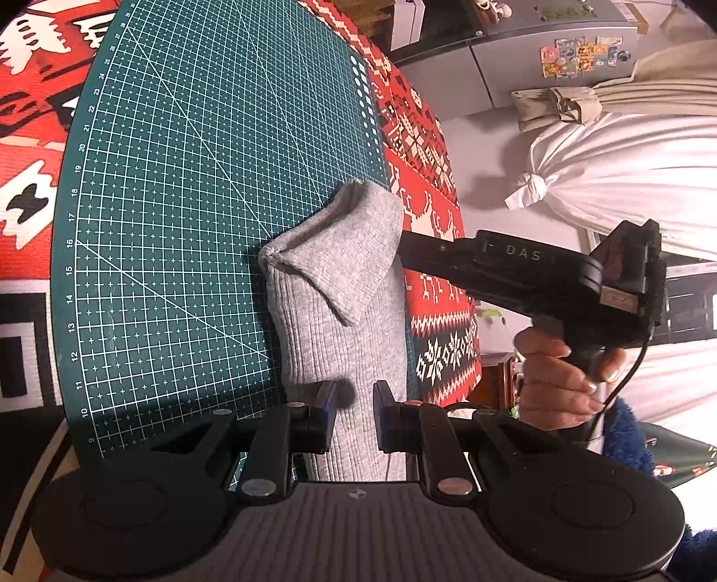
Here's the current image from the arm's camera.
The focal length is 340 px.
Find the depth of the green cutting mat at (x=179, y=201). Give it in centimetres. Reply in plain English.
Around 13.0 cm.
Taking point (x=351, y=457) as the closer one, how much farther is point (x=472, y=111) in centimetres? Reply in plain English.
By about 124.9 cm.
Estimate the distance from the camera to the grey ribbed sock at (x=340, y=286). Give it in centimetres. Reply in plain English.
Approximately 17.4 cm.
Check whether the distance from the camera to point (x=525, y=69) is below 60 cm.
no
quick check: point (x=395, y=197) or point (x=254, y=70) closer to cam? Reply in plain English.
point (x=254, y=70)
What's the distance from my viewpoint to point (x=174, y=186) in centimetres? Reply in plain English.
Looks like 12.8 cm.
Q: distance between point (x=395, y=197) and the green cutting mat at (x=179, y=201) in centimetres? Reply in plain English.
approx 16.2 cm
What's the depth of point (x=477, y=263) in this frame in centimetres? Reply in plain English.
Somewhere near 20.6 cm.
